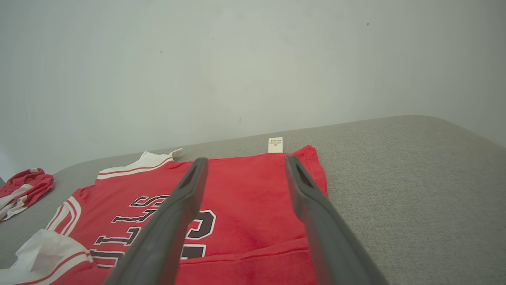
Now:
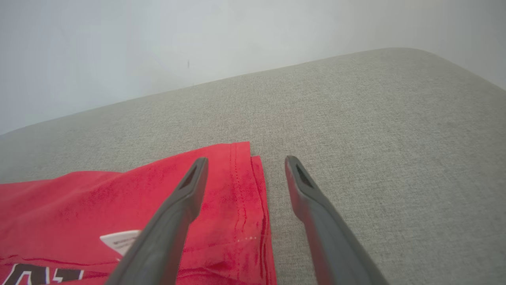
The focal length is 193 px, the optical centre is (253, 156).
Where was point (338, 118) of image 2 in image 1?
[375, 164]
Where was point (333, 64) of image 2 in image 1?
[364, 126]
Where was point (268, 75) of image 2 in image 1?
[312, 131]
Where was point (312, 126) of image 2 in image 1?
[357, 168]
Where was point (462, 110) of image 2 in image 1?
[469, 161]
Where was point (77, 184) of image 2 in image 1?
hidden
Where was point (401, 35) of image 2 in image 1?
[417, 104]
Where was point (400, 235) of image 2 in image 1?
[431, 237]
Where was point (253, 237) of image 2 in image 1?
hidden
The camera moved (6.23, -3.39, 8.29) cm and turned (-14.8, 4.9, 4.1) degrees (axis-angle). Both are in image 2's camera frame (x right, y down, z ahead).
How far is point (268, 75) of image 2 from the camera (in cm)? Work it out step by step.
Match in image 1: (312, 131)
Lens distortion: small
With the camera's turn undone = (312, 131) rotated by (14.8, -4.9, -4.1) degrees = (294, 75)
Disparity in x = 294 − 268 = 26 px
Pixels from centre = 294 − 253 = 41 px
Depth = (focal length × move right − pixels from centre × move ahead) ÷ disparity = (193 × 6.23 − 41 × 8.29) ÷ 26 = (1202.39 − 339.89) ÷ 26 = 862.5 ÷ 26 = 33.2 cm
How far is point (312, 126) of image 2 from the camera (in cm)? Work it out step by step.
Match in image 1: (357, 168)
Lens distortion: small
With the camera's turn undone = (357, 168) rotated by (14.8, -4.9, -4.1) degrees = (337, 111)
Disparity in x = 337 − 312 = 25 px
Pixels from centre = 337 − 253 = 84 px
Depth = (focal length × move right − pixels from centre × move ahead) ÷ disparity = (193 × 6.23 − 84 × 8.29) ÷ 25 = (1202.39 − 696.36) ÷ 25 = 506.03 ÷ 25 = 20.2 cm
